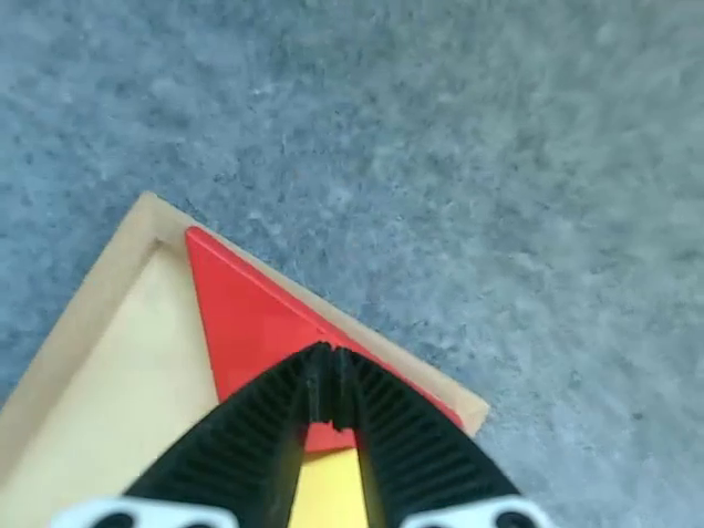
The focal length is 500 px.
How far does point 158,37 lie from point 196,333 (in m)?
0.09

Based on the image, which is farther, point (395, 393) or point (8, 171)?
point (8, 171)

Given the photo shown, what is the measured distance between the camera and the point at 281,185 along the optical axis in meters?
0.16

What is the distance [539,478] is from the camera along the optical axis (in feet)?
0.53

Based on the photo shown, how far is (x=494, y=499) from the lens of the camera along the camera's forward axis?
79mm

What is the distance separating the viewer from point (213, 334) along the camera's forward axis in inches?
5.78

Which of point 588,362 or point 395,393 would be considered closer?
point 395,393

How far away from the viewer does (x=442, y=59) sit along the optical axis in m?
0.16

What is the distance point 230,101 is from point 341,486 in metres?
0.12

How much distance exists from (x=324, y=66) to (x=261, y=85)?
21 mm

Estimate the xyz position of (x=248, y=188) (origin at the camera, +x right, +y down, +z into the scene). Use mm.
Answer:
(-32, -24, 157)

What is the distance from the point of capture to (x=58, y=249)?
0.508 feet

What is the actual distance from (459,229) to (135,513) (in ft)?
0.39

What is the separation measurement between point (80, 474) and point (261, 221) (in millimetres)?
91

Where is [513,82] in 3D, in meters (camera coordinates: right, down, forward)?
(0.052, -0.059, 0.162)

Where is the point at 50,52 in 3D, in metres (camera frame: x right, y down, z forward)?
(-0.092, -0.064, 0.154)

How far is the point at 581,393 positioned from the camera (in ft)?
0.53

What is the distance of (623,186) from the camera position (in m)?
0.16

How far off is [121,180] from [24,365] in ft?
0.21

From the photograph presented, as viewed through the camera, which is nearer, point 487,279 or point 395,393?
point 395,393

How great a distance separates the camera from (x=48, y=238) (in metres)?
0.15
